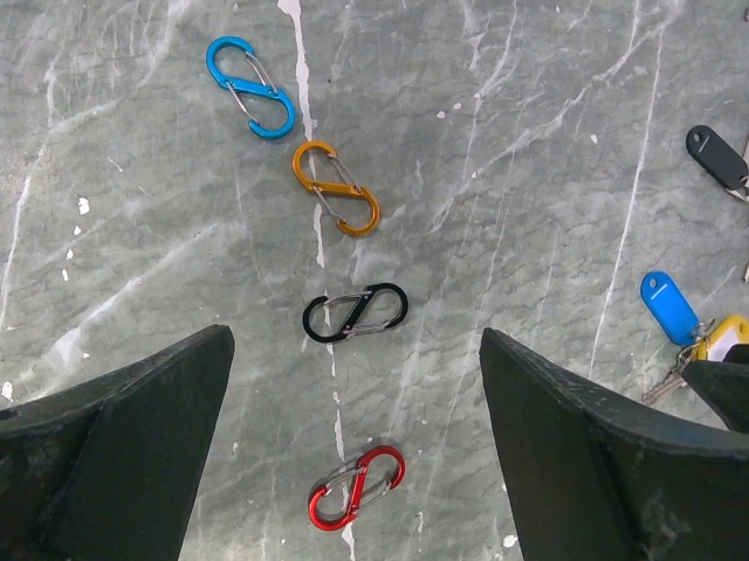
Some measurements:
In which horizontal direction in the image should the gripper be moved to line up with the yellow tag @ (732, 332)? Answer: Right
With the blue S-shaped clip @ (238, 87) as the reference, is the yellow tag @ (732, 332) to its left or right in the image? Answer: Right
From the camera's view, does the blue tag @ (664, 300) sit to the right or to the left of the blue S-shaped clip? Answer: Right
